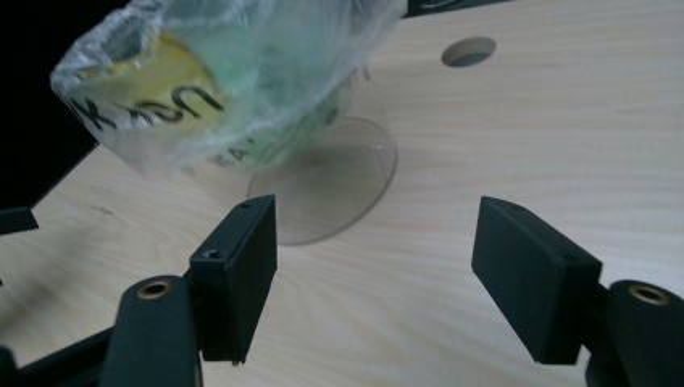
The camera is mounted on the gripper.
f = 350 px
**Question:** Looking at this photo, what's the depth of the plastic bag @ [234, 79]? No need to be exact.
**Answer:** ~7 in

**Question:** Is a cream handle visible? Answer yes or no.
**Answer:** No

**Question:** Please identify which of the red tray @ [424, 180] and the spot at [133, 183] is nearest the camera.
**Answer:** Not in view

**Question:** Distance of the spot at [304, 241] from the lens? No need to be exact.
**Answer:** ~10 in

